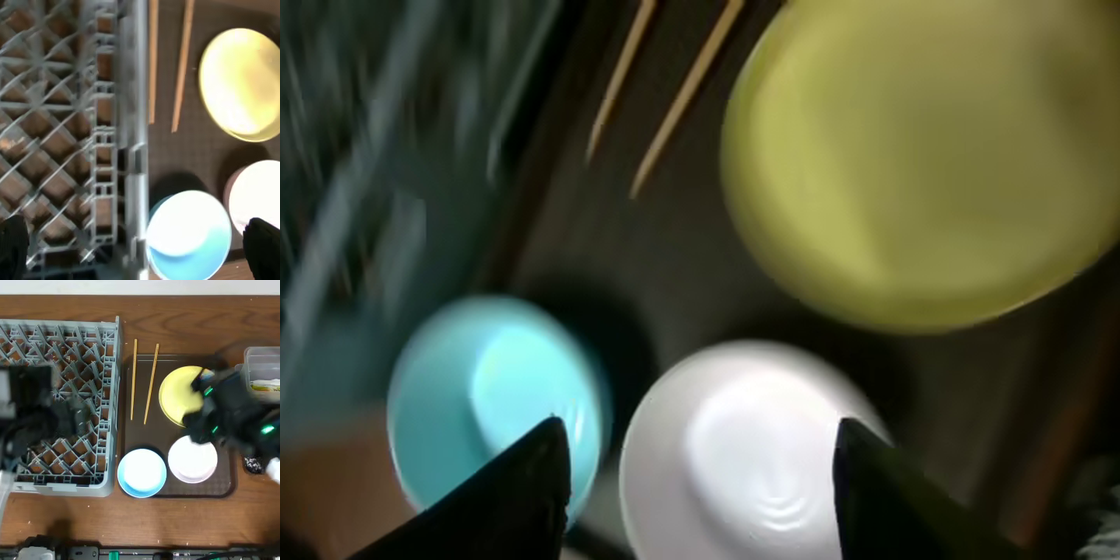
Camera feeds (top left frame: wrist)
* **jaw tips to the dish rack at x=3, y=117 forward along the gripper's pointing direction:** 21.0 cm.
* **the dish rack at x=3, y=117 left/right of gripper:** Left.
